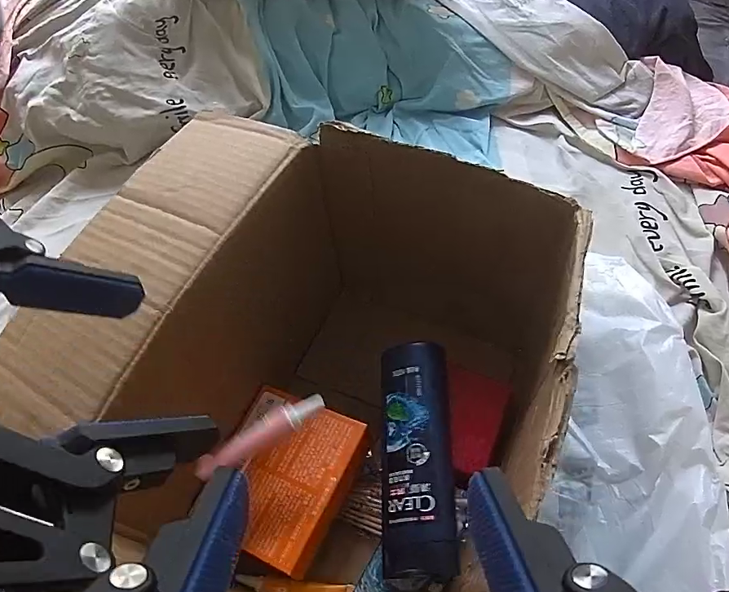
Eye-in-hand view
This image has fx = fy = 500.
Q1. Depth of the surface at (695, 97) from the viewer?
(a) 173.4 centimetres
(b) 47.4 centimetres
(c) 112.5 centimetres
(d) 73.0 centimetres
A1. b

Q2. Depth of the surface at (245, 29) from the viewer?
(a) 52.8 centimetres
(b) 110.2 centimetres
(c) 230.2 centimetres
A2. a

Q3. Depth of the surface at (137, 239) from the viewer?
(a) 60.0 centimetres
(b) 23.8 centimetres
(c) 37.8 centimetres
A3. b

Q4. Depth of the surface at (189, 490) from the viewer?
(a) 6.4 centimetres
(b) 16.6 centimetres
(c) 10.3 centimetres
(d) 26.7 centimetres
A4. d

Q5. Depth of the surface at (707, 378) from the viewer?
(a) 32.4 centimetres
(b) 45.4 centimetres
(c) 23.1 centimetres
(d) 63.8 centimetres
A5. a

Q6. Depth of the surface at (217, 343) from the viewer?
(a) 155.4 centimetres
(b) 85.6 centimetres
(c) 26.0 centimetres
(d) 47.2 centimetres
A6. c

